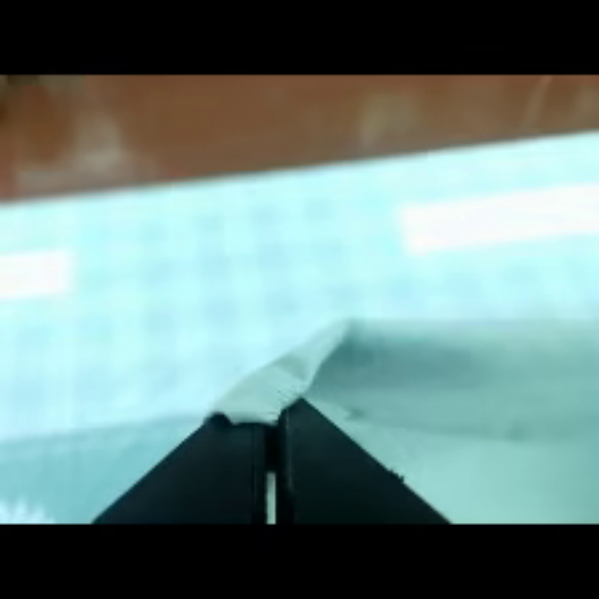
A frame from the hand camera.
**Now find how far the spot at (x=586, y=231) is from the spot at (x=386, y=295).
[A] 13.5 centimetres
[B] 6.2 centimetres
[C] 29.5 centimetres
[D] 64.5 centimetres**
C

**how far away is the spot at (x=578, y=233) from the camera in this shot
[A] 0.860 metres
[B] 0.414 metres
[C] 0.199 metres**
A

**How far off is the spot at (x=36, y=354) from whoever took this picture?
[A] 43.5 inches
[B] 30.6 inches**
B

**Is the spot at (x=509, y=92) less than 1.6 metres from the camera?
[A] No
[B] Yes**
B

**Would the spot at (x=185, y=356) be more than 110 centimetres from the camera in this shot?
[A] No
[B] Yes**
A

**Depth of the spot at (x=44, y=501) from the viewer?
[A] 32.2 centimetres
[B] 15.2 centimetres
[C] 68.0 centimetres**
C

